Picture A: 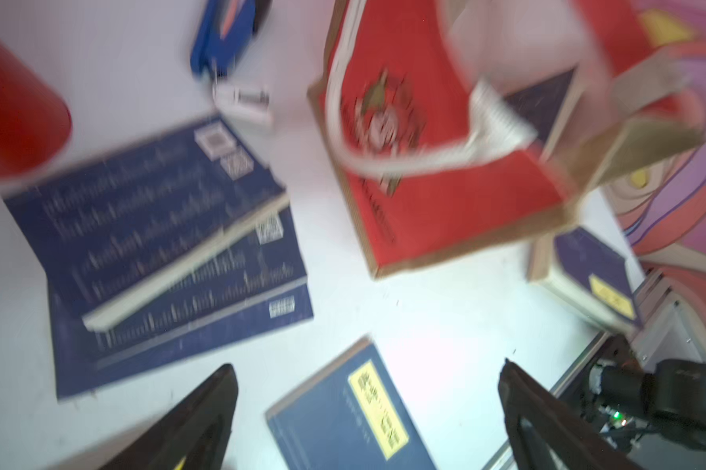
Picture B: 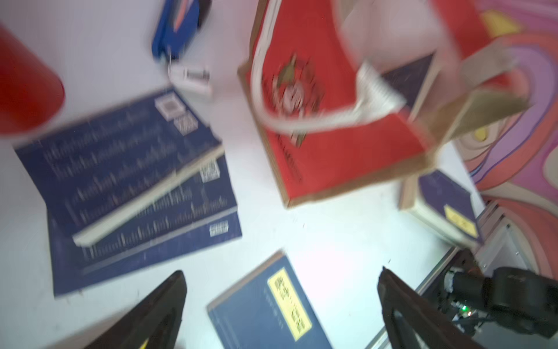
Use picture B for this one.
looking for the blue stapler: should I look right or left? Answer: left
